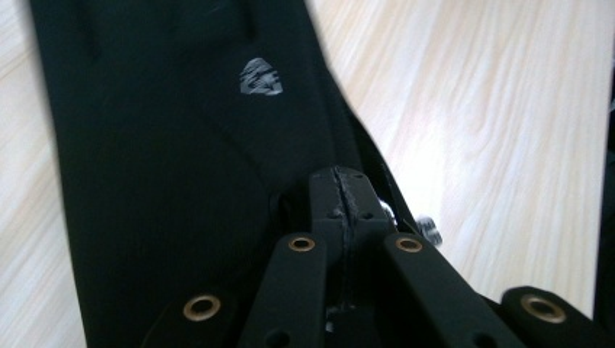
From where the camera is, is pixel x=537, y=105 the more distant one compared to pixel x=562, y=257? -> Yes.
Find which of pixel x=70, y=79 and pixel x=540, y=237 lies farther from the camera. -> Pixel x=540, y=237.
Not the pixel distance, the real one: how far is pixel x=70, y=79 from pixel x=395, y=86? Report lengths in cm. Roughly is fine. Spell it out. -> Thirteen centimetres.
Please tell me the depth of pixel x=595, y=283 as seen from the camera. Report lengths in cm. Roughly is fine. Spell it out. -> Fourteen centimetres.
Which of these is closer to the viewer: pixel x=179, y=36 or pixel x=395, y=86? -> Pixel x=179, y=36.
What's the camera depth reading for the small grey striped logo at pixel x=258, y=79? Report lengths in cm. Roughly is fine. Spell it out. -> Thirteen centimetres.
how far is it the small grey striped logo at pixel x=258, y=79 to pixel x=562, y=257
Report lengths in cm. Roughly is fine. Spell it out. -> Sixteen centimetres.
